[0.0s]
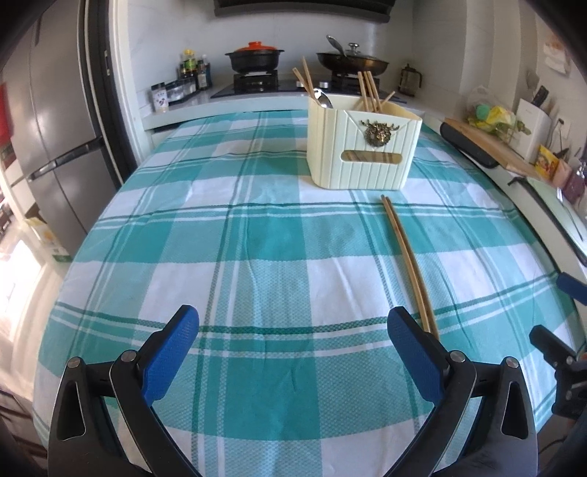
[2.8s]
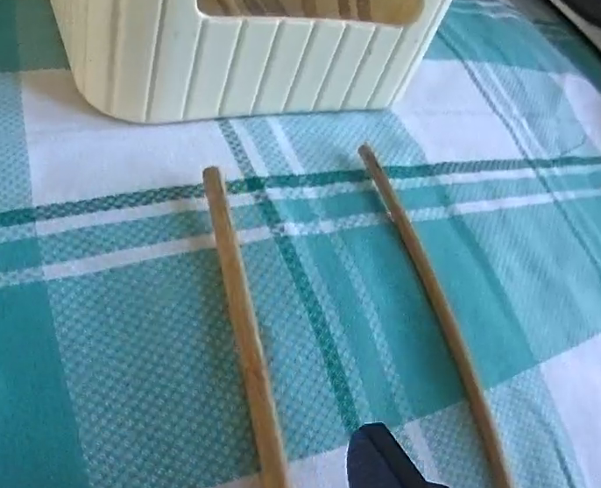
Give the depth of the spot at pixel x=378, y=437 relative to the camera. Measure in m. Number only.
0.110
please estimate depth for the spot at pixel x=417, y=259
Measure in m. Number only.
0.197
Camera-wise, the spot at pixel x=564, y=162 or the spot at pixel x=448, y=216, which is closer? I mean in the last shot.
spot at pixel x=448, y=216
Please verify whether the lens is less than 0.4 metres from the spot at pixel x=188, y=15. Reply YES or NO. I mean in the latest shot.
YES
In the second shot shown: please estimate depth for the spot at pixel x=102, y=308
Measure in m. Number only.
0.148
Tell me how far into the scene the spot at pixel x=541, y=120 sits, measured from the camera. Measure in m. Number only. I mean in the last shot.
0.315
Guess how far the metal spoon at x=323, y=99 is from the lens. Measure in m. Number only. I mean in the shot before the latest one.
0.316
